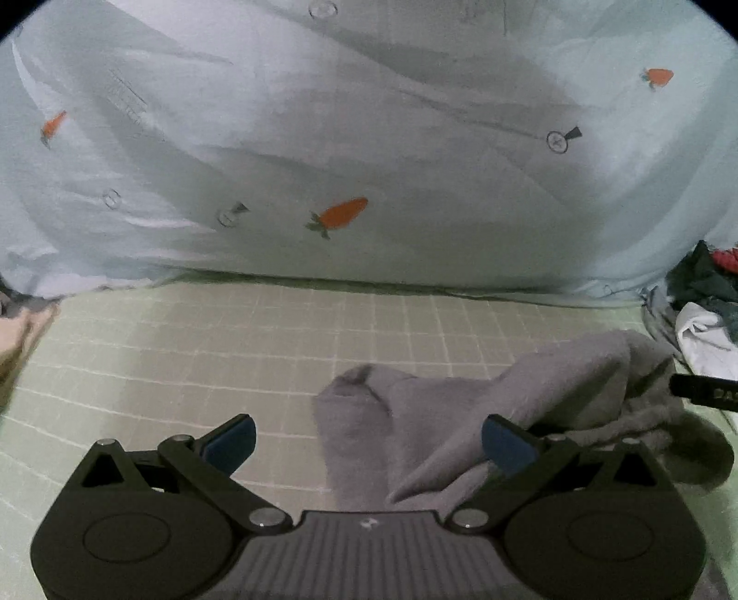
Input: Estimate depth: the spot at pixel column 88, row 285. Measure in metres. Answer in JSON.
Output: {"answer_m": 0.422}
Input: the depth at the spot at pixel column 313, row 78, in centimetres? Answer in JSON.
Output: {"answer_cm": 27.5}
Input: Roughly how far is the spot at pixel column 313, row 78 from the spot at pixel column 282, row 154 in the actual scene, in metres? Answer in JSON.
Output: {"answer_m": 0.091}
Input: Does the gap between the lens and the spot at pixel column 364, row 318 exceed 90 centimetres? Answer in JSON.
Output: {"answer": false}
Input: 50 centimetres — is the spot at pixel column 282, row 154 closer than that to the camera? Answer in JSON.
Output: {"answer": true}
